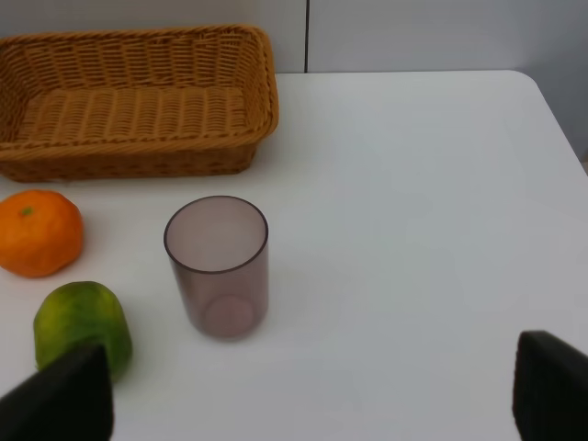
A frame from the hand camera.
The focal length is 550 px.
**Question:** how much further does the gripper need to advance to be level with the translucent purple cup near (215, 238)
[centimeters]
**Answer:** Close to 27.4 cm.

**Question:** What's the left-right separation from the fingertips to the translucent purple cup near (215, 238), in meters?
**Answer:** Best guess: 0.060 m to the left.

